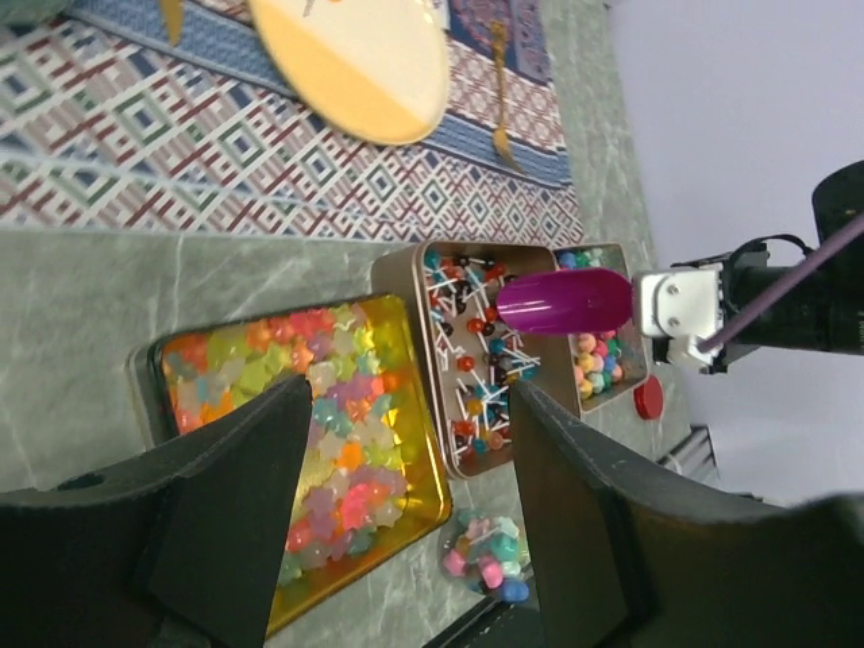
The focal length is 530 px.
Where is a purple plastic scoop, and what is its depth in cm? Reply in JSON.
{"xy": [586, 300], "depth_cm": 45.5}
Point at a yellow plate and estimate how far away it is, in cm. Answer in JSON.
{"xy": [367, 64], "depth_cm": 44.4}
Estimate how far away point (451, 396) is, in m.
0.464
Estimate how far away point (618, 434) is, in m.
0.668
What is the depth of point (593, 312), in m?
0.455
